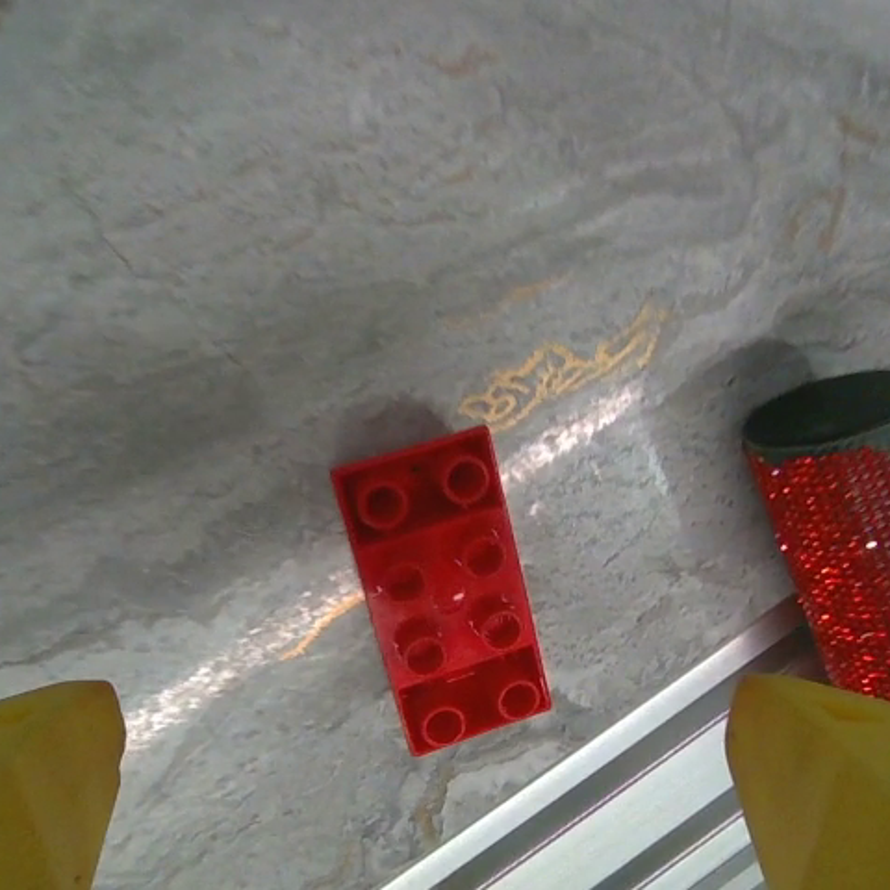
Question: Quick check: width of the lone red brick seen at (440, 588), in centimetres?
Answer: Roughly 3.2 cm.

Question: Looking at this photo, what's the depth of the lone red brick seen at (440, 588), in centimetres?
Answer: Roughly 14.3 cm.

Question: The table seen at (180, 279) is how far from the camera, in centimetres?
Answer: Roughly 14.2 cm.

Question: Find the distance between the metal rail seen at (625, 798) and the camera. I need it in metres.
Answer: Roughly 0.186 m.

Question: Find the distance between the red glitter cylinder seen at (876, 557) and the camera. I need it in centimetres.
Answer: Roughly 14.2 cm.

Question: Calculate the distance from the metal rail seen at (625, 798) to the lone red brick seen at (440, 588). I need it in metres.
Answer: Roughly 0.091 m.

